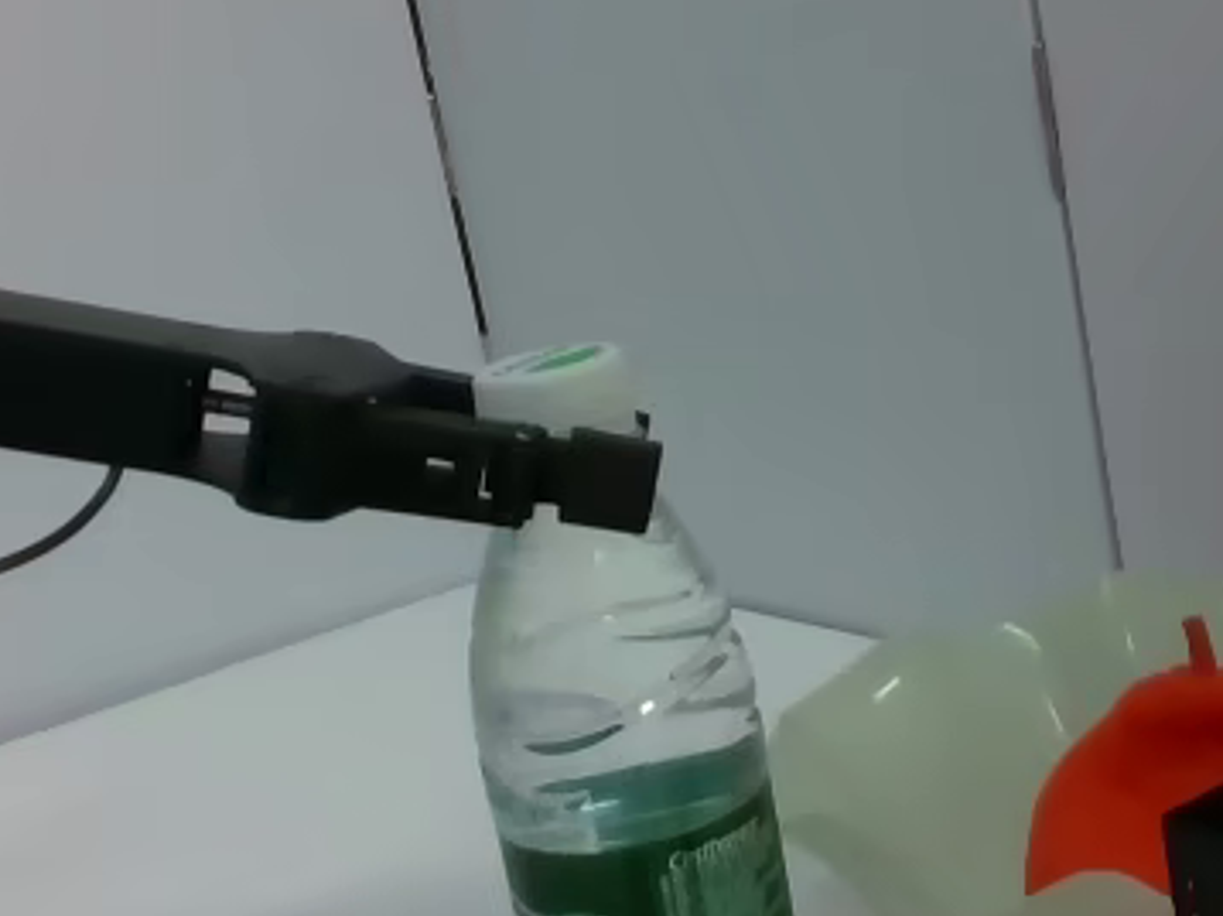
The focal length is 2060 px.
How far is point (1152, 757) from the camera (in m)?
0.47
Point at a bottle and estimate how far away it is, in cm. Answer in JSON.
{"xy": [650, 904], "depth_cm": 41.9}
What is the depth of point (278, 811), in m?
0.73
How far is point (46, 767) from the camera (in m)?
0.83
